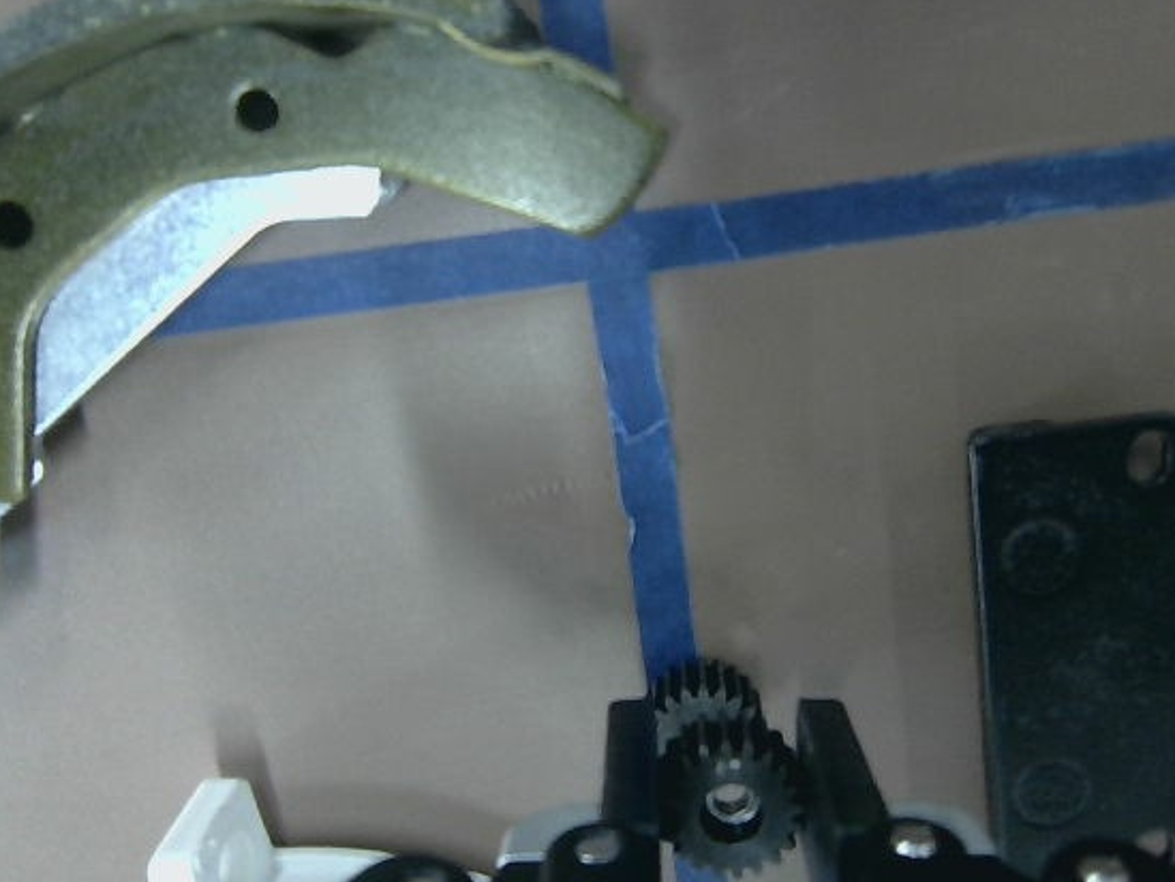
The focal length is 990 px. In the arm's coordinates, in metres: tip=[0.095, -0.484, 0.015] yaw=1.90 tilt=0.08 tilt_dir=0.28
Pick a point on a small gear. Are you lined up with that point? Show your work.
Small gear: pixel (730, 776)
Where the gripper would land: (724, 762)
Offset right in the picture ≈ 0.000 m
Offset up in the picture ≈ 0.003 m
Picture right, in the arm's axes = (cos(yaw), sin(yaw)) = (cos(1.90), sin(1.90)) = (-0.323, 0.946)
Picture up, in the arm's axes = (-sin(yaw), cos(yaw)) = (-0.946, -0.323)
Move = offset right × picture right + offset up × picture up = 0.000 × (-0.323, 0.946) + 0.003 × (-0.946, -0.323) = (-0.003, -0.001) m
New position = tip + move = (0.095, -0.484) + (-0.003, -0.001) = (0.092, -0.485) m
Distance to move = √((-0.003)² + (-0.001)²) = 0.003 m
Lined up (within 0.02 m)? 0.003 < 0.02, so yes
